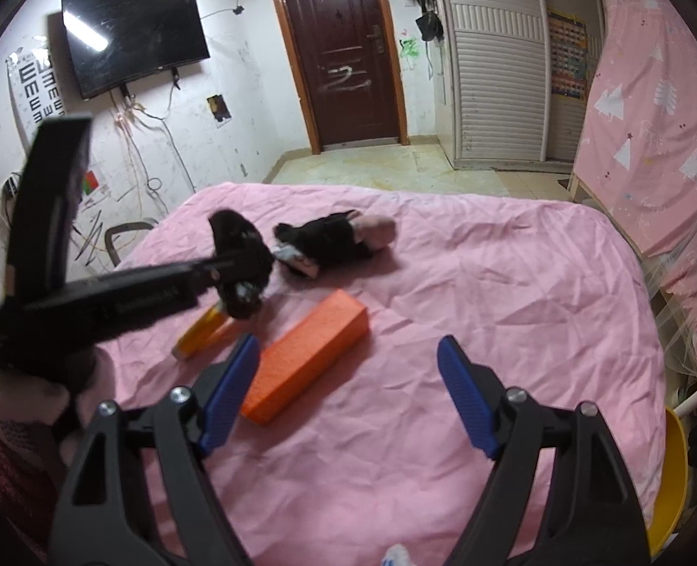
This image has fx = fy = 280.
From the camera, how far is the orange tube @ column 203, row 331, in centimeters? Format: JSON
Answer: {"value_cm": 17.4}
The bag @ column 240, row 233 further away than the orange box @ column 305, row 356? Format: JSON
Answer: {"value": true}
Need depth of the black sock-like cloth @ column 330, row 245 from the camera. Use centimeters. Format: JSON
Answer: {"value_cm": 19.4}
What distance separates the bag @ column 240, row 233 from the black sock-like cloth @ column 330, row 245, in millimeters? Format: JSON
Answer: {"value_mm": 63}
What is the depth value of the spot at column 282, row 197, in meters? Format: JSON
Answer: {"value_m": 0.302}
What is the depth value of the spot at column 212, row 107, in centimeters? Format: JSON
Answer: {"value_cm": 131.5}
